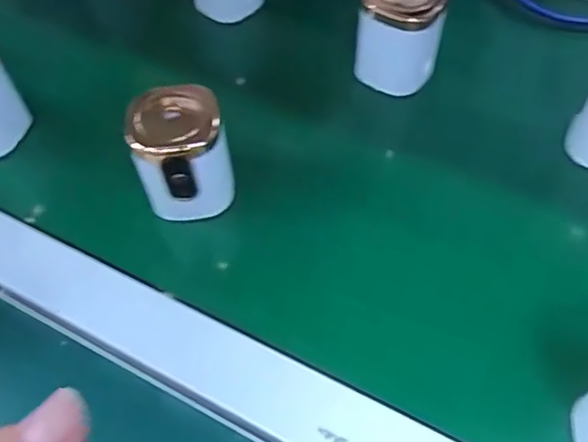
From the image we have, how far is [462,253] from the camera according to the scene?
1.629 ft

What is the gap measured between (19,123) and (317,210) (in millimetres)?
244

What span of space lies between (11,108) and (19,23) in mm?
244

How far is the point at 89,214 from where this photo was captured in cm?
49.9

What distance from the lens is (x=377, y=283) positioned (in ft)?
1.598

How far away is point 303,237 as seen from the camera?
48.0cm

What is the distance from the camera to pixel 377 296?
485 mm

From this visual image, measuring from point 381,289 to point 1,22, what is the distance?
0.477 meters

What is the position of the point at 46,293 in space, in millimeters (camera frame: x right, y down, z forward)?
(-175, 51, 406)

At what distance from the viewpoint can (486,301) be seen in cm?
49.1

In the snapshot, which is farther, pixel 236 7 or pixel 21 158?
pixel 236 7

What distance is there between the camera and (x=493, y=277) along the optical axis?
0.492 metres

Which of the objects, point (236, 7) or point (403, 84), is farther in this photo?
point (236, 7)

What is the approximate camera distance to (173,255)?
1.410 feet

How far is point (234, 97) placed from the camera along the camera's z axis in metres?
0.533

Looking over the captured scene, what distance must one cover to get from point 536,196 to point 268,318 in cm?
25.1

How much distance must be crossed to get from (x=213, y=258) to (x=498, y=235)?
0.244 metres

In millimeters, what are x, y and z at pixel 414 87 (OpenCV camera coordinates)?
(94, -104, 440)

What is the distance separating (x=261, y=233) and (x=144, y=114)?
16.2 centimetres

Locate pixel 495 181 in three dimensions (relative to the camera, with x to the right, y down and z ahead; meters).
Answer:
(0.177, -0.035, 0.503)

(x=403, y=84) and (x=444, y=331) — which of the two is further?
(x=444, y=331)
